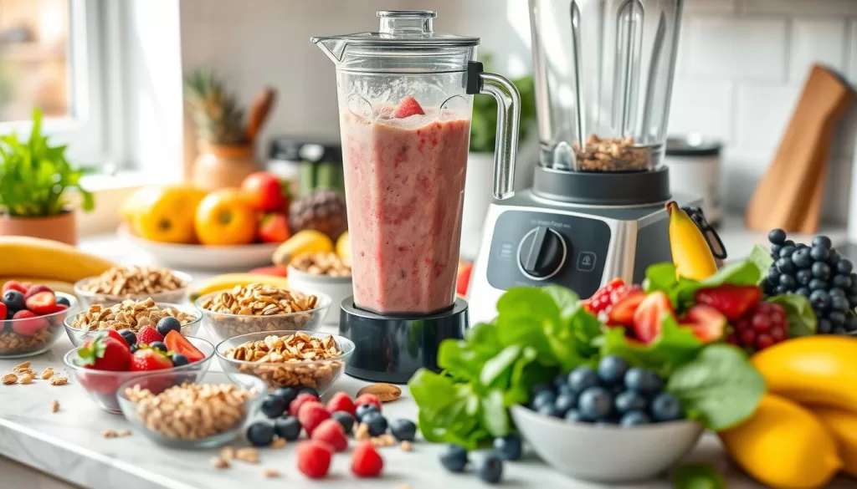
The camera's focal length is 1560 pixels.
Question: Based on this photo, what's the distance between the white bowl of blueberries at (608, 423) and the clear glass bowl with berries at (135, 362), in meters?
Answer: 0.39 m.

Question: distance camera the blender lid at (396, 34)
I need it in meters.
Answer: 1.30 m.

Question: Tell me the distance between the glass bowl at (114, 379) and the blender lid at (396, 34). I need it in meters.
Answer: 0.37 m.

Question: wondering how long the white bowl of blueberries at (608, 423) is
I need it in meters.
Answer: 0.13 m.

